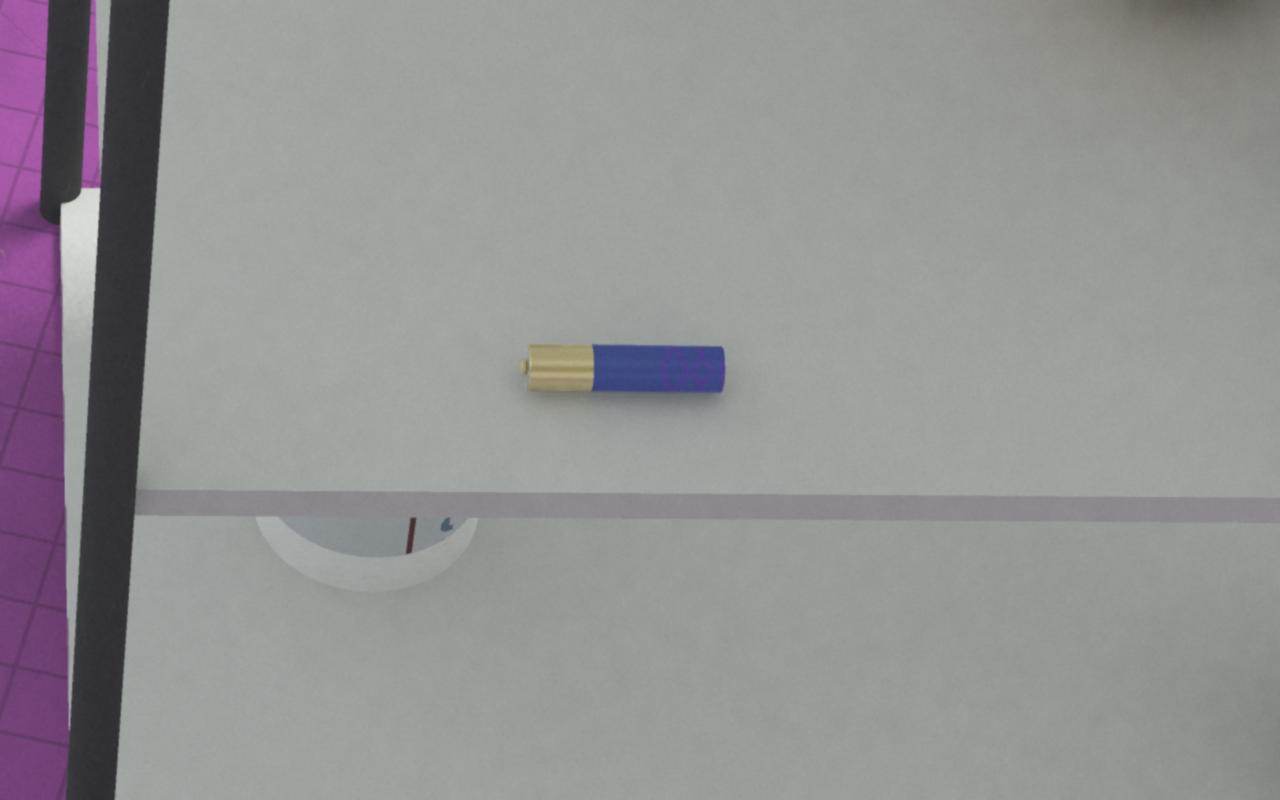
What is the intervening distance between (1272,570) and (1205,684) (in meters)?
0.05

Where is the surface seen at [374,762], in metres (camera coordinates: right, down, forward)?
(-0.069, 0.094, 1.393)

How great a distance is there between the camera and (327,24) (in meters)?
1.26

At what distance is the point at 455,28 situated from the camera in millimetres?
1265

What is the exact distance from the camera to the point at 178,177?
1.23m

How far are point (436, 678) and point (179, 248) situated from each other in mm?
232

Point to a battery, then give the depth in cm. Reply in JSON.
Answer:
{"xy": [624, 368], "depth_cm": 119.3}

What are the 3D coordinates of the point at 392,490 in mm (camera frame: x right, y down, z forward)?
(-54, 20, 1176)

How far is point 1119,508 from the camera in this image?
3.942 ft

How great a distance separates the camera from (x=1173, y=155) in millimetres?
1266

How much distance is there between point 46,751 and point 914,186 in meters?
0.30

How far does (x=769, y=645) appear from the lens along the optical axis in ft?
4.70

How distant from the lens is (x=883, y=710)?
1.42 m

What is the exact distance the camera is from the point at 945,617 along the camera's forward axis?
1.44 m

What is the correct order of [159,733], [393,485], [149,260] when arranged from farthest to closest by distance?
[159,733]
[393,485]
[149,260]

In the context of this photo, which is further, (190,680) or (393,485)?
(190,680)

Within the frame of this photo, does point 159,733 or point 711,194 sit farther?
point 159,733

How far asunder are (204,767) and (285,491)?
0.749ft
